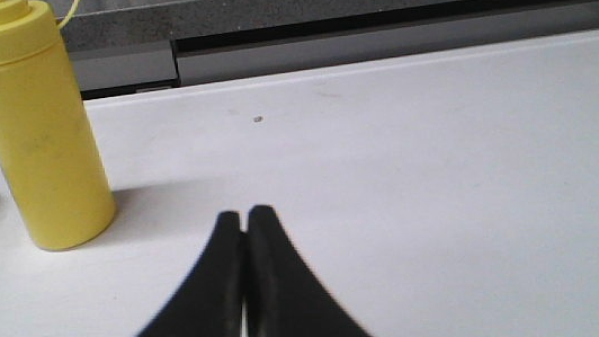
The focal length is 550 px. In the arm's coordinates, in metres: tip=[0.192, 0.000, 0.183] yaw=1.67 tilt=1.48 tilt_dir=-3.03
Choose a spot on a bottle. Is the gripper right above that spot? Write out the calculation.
Bottle: at (33, 130)
Going straight down, the gripper lands: below the image
Gap right in the image ~ -0.142 m
Gap up in the image ~ 0.201 m
Image right, in the arm's axes = (cos(yaw), sin(yaw)) = (cos(1.67), sin(1.67)) = (-0.099, 0.995)
Image up, in the arm's axes = (-sin(yaw), cos(yaw)) = (-0.995, -0.099)
Move = gap right * image right + gap up * image up = -0.142 * (-0.099, 0.995) + 0.201 * (-0.995, -0.099) = (-0.186, -0.161) m
Target = tip + move = (0.192, 0.000) + (-0.186, -0.161) = (0.006, -0.161) m
Distance to move = sqrt((-0.186)**2 + (-0.161)**2) = 0.246 m
Lined up (within 0.02 m)? 0.246 >= 0.02, so no
